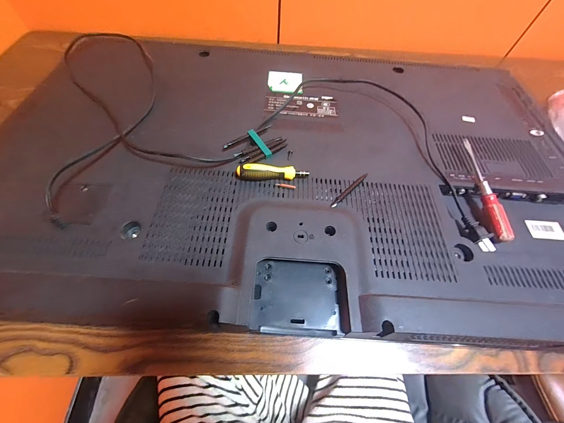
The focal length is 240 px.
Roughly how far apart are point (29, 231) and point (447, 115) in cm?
63.0

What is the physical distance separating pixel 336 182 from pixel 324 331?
0.188m

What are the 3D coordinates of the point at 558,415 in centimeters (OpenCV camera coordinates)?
(55.2, 40.7, 48.0)

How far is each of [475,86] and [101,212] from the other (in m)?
0.678

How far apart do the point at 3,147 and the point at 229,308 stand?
370mm

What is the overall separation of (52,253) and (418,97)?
602mm

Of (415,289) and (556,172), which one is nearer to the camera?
(415,289)

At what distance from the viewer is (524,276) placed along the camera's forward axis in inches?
11.02

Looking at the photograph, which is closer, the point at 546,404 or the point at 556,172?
the point at 556,172

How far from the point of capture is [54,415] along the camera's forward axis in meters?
0.666

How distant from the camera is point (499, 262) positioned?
0.288 meters

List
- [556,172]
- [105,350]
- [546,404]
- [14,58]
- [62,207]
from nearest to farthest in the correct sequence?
1. [105,350]
2. [62,207]
3. [556,172]
4. [546,404]
5. [14,58]

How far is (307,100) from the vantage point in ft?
1.396

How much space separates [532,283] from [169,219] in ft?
1.408

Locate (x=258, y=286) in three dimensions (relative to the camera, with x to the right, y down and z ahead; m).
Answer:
(-0.026, 0.082, 0.265)

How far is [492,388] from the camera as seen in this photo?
0.403m

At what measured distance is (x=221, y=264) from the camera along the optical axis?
0.266 metres

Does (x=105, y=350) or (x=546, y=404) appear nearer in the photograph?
(x=105, y=350)

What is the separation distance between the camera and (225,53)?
488 mm

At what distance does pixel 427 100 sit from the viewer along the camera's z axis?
456mm

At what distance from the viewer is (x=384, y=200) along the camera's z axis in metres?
0.322

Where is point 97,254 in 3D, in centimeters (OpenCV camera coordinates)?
(-19.9, 4.7, 26.0)

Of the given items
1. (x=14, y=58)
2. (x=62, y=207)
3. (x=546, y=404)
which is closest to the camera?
(x=62, y=207)
